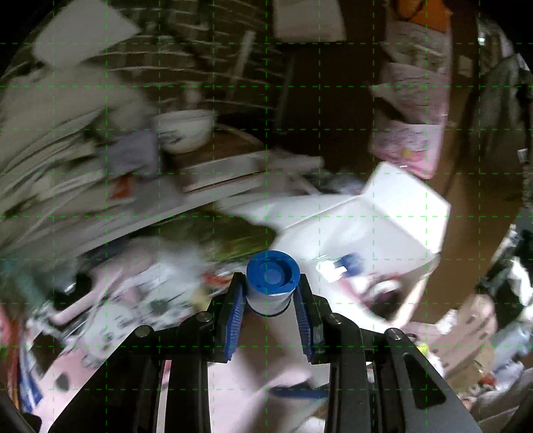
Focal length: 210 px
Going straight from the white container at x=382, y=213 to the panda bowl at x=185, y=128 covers 0.319 m.
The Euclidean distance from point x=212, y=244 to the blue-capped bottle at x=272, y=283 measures 0.264 m.
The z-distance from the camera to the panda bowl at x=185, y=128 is 0.272 m.
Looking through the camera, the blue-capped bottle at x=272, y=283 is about 0.105 m away.
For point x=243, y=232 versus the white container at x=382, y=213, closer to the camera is the white container at x=382, y=213.
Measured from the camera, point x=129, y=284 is 0.239 m away.
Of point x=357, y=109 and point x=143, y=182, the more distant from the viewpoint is point x=357, y=109.
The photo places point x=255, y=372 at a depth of 0.196 m.
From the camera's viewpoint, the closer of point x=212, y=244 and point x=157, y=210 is point x=157, y=210.
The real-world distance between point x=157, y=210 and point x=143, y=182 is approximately 0.084 m.
